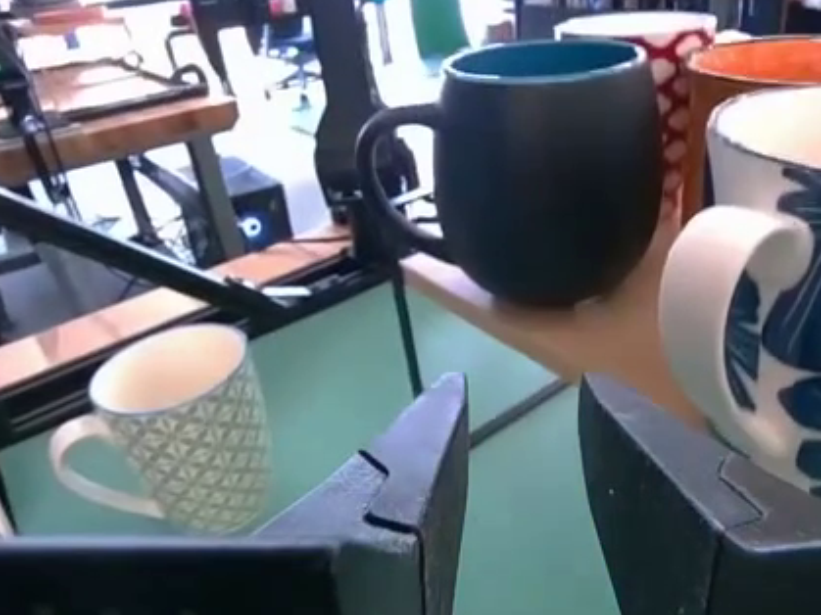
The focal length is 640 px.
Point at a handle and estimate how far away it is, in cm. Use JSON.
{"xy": [85, 427], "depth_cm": 32.5}
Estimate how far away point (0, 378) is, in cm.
53.2
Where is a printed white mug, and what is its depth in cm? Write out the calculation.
Position in the image: (216, 469)
Edge pixels: (159, 333), (159, 518)
Size in pixels = 518 - 333 = 185 px
Real size ~ 10.6 cm
Depth = focal length * real size / size in pixels = 640 * 10.6 / 185 = 36.7 cm
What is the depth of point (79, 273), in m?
2.329
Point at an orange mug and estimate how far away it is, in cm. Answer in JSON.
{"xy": [786, 59], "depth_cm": 32.5}
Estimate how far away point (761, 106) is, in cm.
18.4
